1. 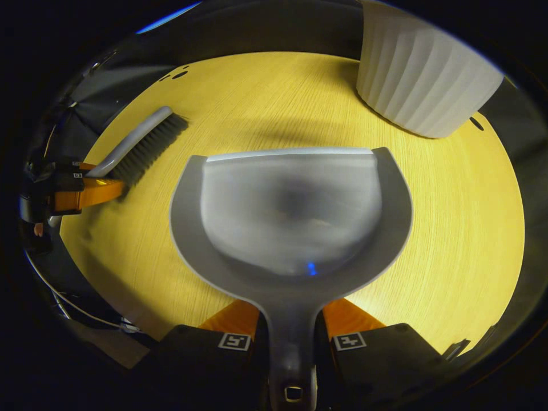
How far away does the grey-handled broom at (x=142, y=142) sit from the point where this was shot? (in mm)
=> 195 millimetres
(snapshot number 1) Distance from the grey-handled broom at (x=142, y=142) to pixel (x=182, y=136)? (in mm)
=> 62 millimetres
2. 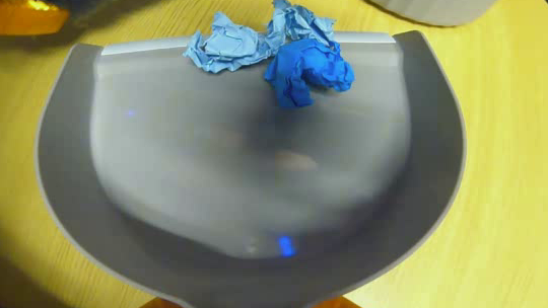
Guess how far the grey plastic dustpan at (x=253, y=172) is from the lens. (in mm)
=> 174 millimetres
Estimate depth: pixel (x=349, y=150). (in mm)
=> 178 millimetres
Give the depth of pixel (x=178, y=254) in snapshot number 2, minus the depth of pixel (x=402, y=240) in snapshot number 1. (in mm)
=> 41 millimetres
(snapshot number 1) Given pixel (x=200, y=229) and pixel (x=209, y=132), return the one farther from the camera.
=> pixel (x=209, y=132)
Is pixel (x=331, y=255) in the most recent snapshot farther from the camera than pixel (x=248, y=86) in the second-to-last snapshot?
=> no
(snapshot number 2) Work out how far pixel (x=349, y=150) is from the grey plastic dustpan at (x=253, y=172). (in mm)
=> 55 millimetres
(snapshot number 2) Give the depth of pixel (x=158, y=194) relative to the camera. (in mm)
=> 168 millimetres
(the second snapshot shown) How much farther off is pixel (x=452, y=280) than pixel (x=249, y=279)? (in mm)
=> 49 millimetres
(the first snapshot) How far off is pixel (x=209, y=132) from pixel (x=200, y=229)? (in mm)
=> 148 millimetres
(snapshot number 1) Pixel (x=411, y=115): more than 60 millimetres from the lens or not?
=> yes
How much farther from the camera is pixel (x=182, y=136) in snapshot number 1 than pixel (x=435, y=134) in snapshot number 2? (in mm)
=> 68 millimetres
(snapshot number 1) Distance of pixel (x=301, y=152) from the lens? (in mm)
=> 169 millimetres
